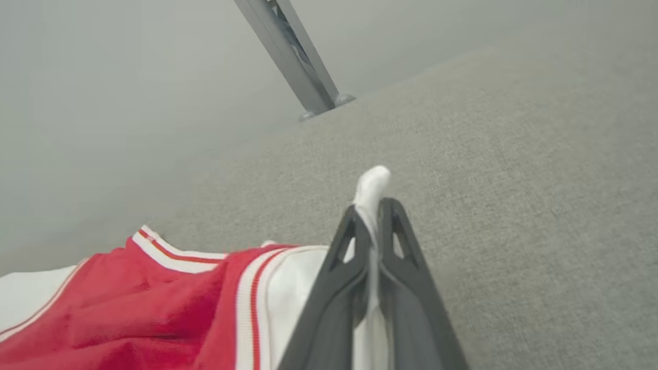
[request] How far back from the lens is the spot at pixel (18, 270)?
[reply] 43 centimeters.
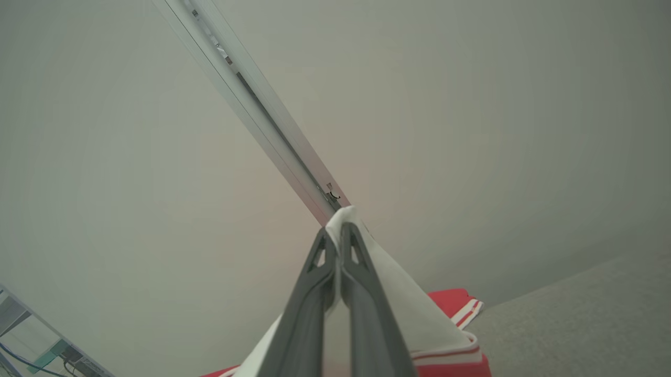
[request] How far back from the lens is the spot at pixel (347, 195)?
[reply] 46 centimeters.
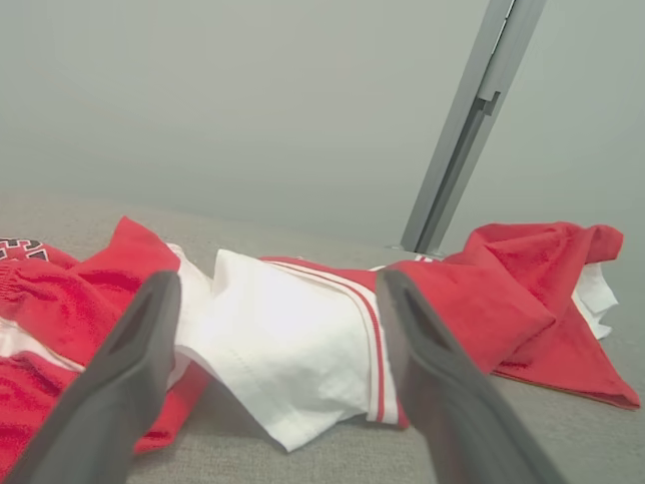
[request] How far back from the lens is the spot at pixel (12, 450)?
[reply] 17 centimeters.
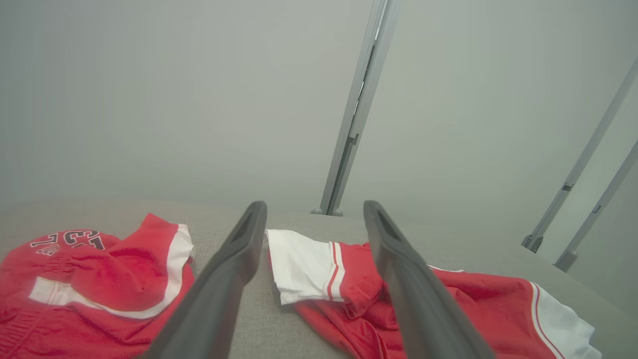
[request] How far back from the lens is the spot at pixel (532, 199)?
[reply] 98 centimeters.
